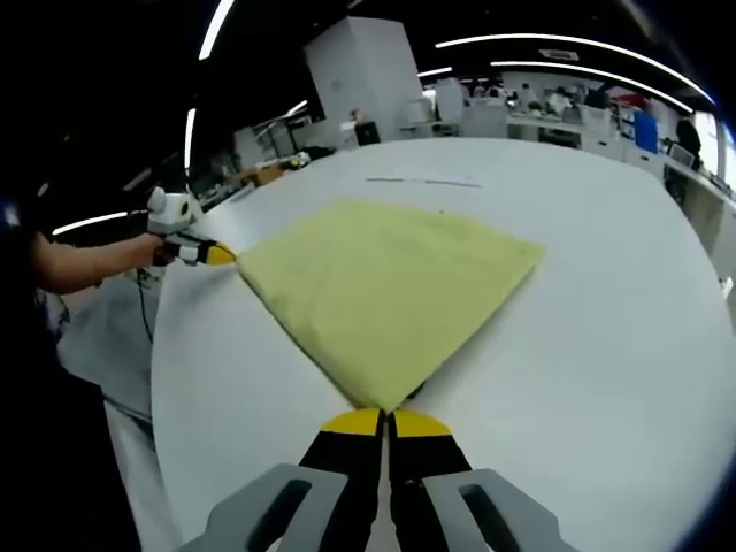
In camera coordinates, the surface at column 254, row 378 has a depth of 6.8 in.
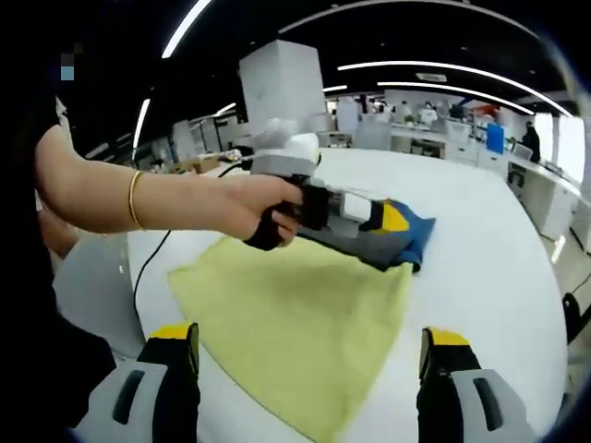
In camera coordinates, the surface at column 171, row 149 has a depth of 168.9 in.
